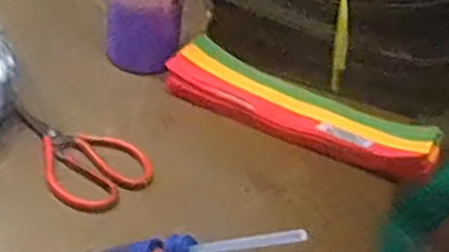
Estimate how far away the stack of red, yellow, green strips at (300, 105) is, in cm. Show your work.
Edge pixels: (171, 58), (437, 163)
True span ≈ 31.9 cm
Apparent span = √((437 − 171)² + (163 − 58)²) = 286 px
Focal length ≈ 670 px
Depth = focal length × true span / apparent span = 670 × 31.9 / 286 = 74.7 cm
